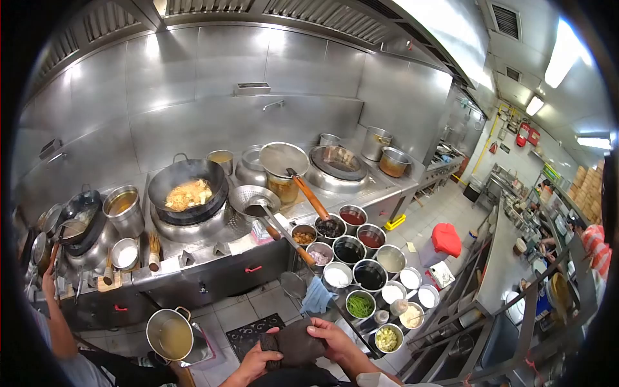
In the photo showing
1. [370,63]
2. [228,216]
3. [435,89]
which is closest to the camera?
[228,216]

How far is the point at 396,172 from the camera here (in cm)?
164.6

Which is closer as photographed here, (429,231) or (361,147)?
(361,147)

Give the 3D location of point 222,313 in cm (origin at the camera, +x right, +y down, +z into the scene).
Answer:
(-71.8, 89.6, 123.4)

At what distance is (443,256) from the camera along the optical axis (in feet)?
6.097

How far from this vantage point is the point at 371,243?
93.9cm

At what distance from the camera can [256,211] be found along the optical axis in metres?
1.038

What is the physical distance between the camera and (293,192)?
3.925 feet

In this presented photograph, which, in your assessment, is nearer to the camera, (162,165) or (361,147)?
(162,165)

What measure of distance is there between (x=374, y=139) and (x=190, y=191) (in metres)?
1.588

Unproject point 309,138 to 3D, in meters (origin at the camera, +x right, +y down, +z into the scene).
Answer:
(-0.047, -0.530, 1.725)

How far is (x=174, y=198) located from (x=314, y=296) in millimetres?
877

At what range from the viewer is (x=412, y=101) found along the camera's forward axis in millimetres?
1533

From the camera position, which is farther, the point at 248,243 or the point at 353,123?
the point at 353,123

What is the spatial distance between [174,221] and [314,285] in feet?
2.502

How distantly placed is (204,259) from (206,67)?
127.7 centimetres

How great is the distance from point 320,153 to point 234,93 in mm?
853

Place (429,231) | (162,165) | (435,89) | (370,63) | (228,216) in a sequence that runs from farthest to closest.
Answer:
(429,231) → (370,63) → (435,89) → (162,165) → (228,216)

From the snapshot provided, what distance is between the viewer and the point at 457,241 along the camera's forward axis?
5.302ft

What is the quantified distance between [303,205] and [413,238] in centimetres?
171.7

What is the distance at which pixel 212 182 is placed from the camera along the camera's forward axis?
99.0 centimetres

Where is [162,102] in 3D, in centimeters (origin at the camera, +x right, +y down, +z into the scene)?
(-106.0, -66.3, 95.9)

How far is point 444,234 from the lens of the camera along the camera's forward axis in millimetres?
1670
